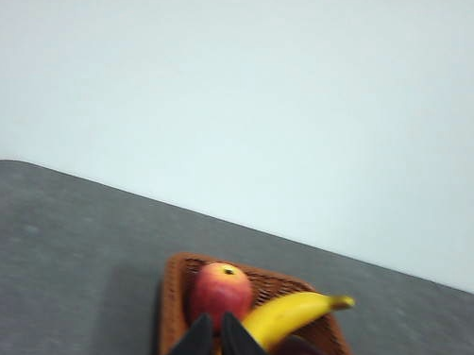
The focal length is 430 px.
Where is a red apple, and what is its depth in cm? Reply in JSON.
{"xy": [221, 290], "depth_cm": 44.2}
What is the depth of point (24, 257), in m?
0.499
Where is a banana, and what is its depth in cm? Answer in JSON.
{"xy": [271, 321], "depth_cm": 44.7}
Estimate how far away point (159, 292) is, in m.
0.525
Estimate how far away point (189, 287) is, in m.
0.471
